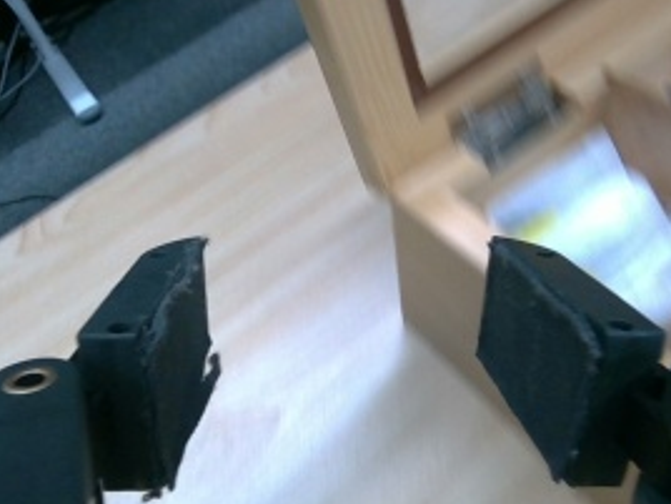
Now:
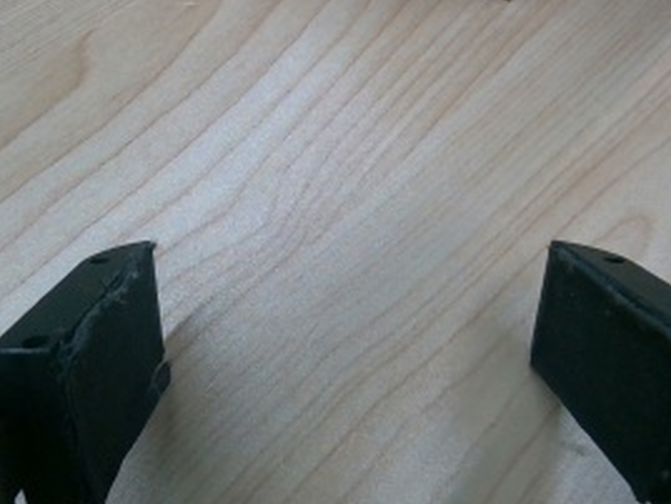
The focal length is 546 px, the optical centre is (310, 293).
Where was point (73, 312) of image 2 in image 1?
on the gripper
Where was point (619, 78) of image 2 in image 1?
out of view
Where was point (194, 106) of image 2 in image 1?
out of view
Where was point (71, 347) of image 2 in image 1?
on the gripper
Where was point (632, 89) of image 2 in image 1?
out of view
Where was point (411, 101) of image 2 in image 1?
out of view
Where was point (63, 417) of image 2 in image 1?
on the gripper
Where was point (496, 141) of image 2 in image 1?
out of view
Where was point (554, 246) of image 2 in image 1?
on the gripper
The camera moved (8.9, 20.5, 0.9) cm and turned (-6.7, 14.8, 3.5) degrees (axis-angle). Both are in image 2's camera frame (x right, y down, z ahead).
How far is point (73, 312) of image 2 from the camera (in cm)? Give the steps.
In image 1: it moves with the camera, so can't triangulate
Depth by eye ~ 6.5 cm
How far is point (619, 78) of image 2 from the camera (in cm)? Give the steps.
In image 1: out of view, so can't triangulate
Depth by eye ~ 13.4 cm
